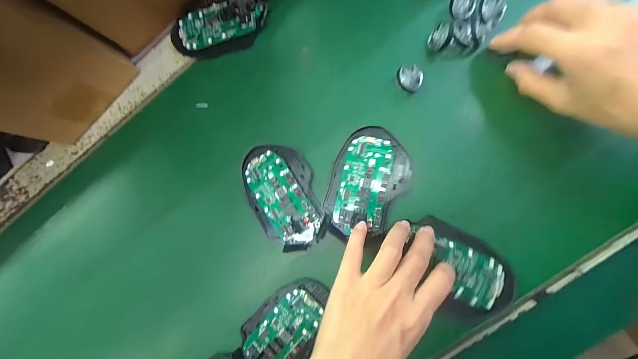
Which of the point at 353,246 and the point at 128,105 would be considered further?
the point at 128,105

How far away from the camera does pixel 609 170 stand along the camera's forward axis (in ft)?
0.794

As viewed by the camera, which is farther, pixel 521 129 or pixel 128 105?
pixel 128 105

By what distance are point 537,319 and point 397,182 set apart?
17.6 centimetres

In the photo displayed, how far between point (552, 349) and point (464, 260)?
0.104 metres

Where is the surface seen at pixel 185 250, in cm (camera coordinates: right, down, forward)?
(-35.7, 18.9, 74.0)

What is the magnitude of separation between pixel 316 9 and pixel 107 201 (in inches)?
19.13

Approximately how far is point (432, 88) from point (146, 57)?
33.6cm

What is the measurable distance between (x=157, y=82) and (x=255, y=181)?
0.180 meters

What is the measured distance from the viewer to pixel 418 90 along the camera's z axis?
0.923ft

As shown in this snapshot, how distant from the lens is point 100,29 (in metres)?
0.315

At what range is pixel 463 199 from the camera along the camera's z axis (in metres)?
0.298

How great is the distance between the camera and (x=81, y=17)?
293 mm

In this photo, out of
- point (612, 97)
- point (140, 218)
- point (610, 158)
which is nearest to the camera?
point (612, 97)

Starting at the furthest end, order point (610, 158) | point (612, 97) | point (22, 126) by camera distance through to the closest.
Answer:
point (22, 126) → point (610, 158) → point (612, 97)

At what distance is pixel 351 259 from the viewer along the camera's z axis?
22.4 cm

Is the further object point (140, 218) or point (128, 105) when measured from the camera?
point (140, 218)

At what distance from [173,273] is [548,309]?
30.86 inches

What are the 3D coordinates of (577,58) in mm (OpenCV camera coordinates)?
(179, -84, 192)

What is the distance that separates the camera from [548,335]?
246 mm

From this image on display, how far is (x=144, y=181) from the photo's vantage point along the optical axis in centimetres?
55.8

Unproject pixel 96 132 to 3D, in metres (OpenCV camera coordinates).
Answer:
(-0.281, -0.059, 0.350)

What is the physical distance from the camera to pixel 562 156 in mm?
260
